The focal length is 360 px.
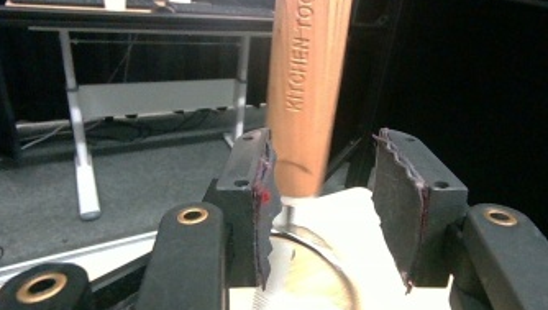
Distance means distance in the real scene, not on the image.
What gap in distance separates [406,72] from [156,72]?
48.11 inches

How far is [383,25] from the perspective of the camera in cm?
122.0

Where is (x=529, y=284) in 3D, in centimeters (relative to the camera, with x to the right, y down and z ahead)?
(4.0, 2.0, 5.3)

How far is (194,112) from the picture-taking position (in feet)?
7.425

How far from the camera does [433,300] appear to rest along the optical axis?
47.2cm

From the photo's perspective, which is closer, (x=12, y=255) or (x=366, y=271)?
(x=366, y=271)

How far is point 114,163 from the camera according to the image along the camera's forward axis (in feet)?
5.542

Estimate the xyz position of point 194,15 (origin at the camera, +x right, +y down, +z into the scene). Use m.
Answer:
(-0.230, -0.405, 1.036)

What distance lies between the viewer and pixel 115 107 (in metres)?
1.583

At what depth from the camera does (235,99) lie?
1820mm

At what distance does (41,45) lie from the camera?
1701 millimetres

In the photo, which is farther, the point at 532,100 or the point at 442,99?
the point at 442,99

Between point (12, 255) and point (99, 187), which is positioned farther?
point (99, 187)

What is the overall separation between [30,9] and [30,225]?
0.793 meters

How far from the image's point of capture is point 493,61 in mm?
1106

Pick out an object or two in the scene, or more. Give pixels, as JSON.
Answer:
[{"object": "handle", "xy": [310, 66]}]

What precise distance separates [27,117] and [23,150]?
221mm

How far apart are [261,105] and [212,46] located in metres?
0.674
